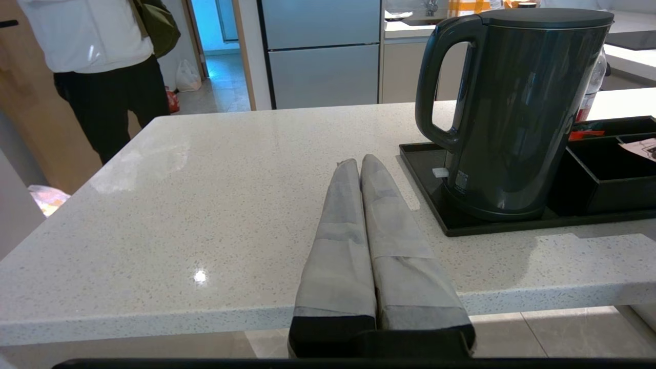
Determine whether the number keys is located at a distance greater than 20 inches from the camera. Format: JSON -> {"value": null}
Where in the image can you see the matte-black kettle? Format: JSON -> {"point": [512, 108]}
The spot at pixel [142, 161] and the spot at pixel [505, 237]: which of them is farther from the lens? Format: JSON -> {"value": "spot at pixel [142, 161]"}
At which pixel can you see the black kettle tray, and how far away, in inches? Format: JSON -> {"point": [425, 175], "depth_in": 22}
